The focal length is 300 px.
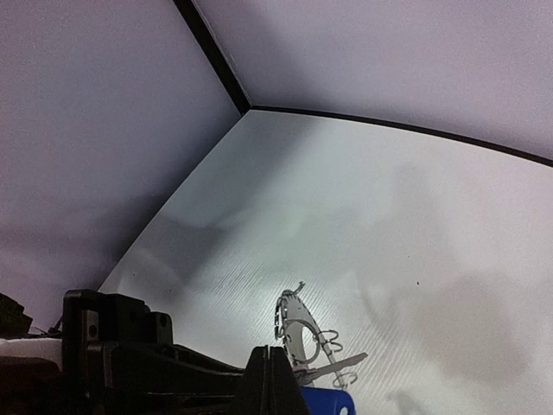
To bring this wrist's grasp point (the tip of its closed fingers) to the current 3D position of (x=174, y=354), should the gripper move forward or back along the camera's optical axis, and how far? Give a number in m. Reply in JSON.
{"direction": "forward", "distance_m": 0.046}

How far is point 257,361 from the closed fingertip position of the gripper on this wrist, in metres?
0.016

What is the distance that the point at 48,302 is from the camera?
0.557 m

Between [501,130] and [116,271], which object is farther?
[116,271]

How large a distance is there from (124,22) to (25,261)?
22.96 inches

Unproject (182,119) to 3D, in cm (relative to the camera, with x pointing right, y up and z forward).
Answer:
(-22.6, 23.2, 73.1)

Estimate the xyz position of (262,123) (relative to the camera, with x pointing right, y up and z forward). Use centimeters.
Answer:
(-1.7, 22.3, 75.5)

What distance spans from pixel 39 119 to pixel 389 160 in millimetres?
699

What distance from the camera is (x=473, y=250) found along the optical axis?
1.140ft

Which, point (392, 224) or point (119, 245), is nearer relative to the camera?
point (392, 224)

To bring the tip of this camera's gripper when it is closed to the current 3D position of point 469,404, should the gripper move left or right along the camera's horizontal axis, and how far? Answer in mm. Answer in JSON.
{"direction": "right", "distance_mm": 234}

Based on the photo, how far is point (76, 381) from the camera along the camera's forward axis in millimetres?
98

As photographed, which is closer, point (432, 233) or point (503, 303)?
point (503, 303)

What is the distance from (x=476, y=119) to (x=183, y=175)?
70.9 centimetres

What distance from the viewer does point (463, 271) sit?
0.339 m

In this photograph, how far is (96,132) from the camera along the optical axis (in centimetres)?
56.8

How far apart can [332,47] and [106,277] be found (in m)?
0.751

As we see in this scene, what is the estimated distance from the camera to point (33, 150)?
46.7 cm

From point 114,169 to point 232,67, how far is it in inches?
16.56

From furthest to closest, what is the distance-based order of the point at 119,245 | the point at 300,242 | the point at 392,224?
the point at 119,245 > the point at 300,242 > the point at 392,224

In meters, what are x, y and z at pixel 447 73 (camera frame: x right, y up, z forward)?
(0.302, 0.229, 0.402)

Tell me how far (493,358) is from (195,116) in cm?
81.2

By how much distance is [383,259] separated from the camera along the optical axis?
403mm

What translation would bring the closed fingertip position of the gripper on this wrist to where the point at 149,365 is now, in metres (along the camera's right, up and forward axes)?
(-0.049, -0.012, 0.008)

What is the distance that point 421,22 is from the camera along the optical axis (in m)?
0.360

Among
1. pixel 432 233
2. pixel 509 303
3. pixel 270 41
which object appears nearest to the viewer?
pixel 509 303

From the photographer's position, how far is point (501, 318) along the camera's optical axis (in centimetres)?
27.7
